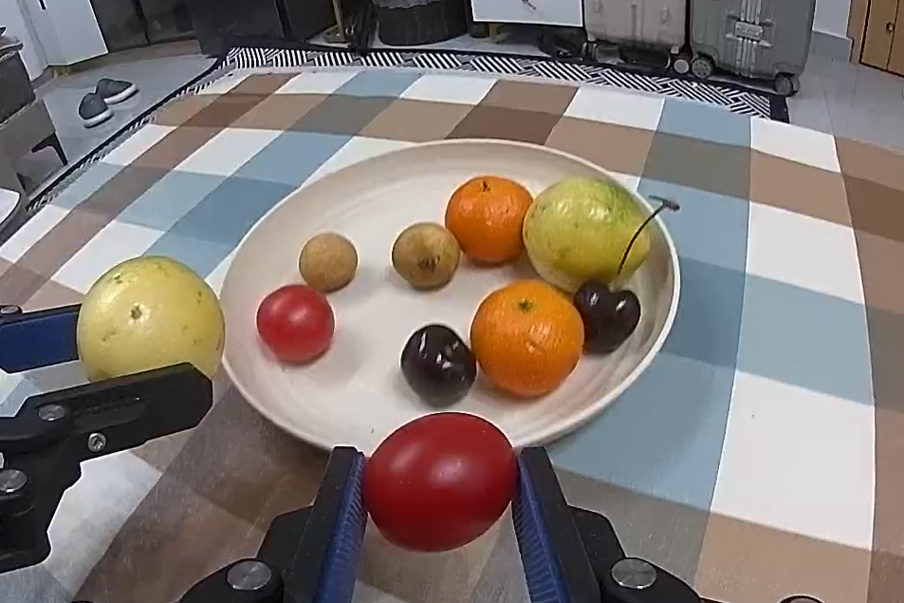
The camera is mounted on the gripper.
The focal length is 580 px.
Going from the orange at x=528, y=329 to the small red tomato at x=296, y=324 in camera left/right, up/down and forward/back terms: 9.5 cm to the left, 0.2 cm up and 3.2 cm forward.
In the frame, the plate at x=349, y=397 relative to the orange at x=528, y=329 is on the left.
